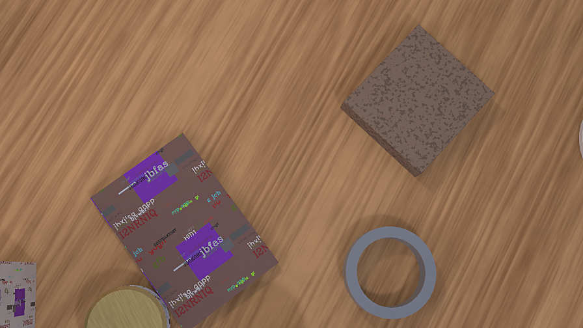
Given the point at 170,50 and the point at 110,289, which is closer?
the point at 110,289

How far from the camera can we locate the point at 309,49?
0.734 m

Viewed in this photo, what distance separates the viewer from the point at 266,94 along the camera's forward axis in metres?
0.722

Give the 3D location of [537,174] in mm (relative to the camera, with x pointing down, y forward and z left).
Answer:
(13, 723, -290)

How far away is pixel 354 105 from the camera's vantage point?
694 millimetres

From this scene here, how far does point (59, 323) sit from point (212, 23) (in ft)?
1.250

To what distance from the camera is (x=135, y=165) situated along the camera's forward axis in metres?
0.698

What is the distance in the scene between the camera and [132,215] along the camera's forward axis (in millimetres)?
675

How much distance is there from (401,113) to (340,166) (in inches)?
3.61

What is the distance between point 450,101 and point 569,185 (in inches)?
6.94

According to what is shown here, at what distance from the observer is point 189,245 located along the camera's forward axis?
67.3 centimetres

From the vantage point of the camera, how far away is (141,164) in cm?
68.6

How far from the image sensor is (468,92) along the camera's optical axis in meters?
0.705

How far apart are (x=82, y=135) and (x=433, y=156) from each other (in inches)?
15.73

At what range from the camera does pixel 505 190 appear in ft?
2.354

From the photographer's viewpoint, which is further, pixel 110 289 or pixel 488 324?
pixel 488 324

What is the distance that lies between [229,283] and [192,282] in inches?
1.58

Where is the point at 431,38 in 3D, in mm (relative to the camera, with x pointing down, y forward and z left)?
(-147, 714, -163)

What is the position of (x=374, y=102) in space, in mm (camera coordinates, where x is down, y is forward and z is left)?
(-70, 696, -94)

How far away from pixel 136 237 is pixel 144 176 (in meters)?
0.069
